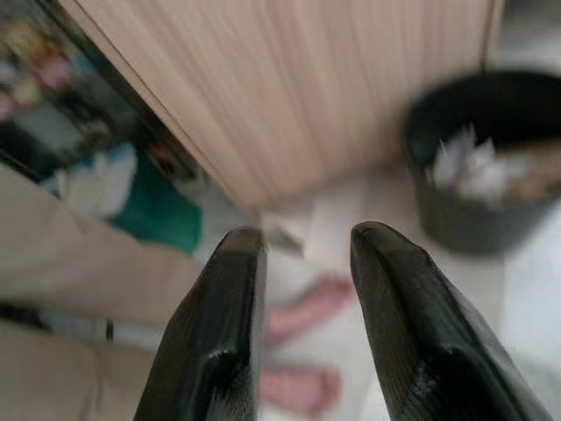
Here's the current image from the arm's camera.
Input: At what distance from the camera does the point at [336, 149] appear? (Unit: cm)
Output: 83.5 centimeters
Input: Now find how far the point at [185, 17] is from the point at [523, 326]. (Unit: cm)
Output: 79.1 centimeters
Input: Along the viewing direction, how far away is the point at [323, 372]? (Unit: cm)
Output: 71.3 centimeters
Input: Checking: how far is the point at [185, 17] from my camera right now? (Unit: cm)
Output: 51.6 centimeters
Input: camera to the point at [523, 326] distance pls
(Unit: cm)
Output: 66.5 centimeters
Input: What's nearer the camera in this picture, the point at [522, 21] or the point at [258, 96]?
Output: the point at [258, 96]
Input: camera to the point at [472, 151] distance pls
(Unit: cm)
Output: 70.5 centimeters
